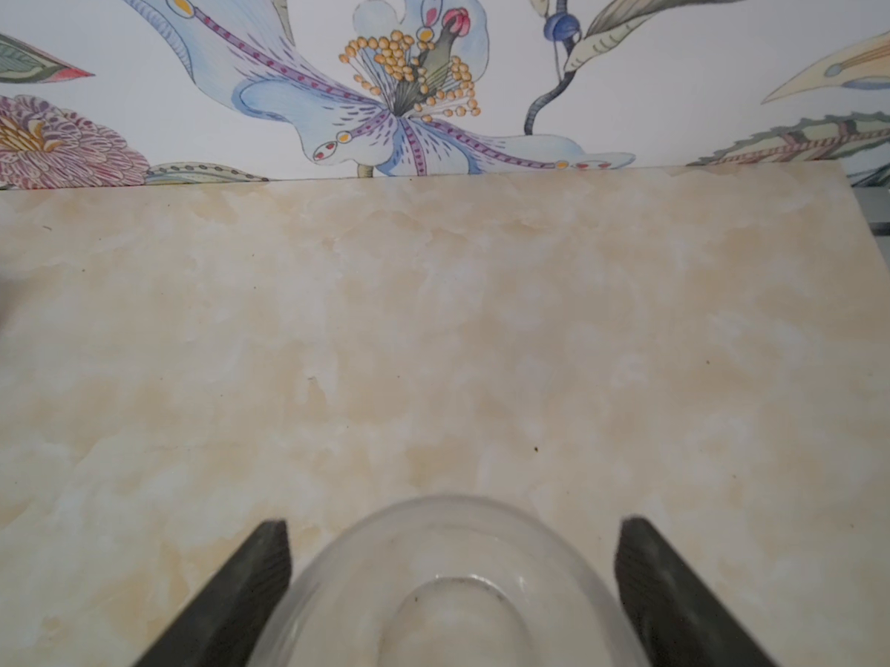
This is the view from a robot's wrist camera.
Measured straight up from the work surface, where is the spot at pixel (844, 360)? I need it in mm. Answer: 0 mm.
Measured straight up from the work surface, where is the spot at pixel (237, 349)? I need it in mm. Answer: 0 mm.
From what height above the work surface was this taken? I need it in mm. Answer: 215 mm.
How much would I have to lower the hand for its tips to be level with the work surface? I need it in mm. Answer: 108 mm.
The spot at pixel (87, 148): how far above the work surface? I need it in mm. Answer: 30 mm.
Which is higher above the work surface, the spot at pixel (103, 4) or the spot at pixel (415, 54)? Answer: The spot at pixel (103, 4).
